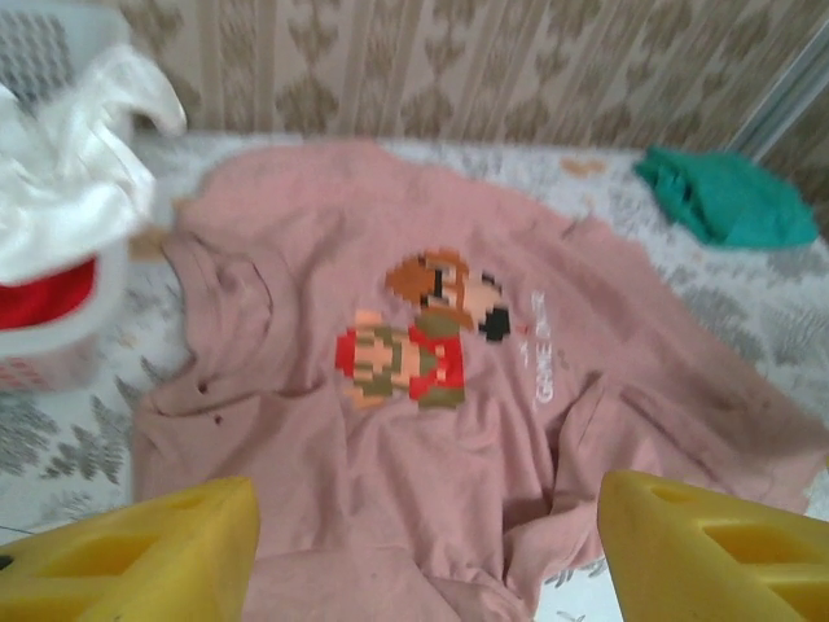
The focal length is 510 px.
Question: How far must you still advance to be level with the dusty-pink t-shirt at column 433, row 355? Answer in a sentence.
Answer: Along where the gripper points, the separation between its tips and the dusty-pink t-shirt at column 433, row 355 is 27.3 centimetres.

Question: How far do I need to slide sideways to line up with the dusty-pink t-shirt at column 433, row 355? Answer in a sentence.
Answer: The left-right offset of the dusty-pink t-shirt at column 433, row 355 with respect to the end effector is 0.8 centimetres to the right.

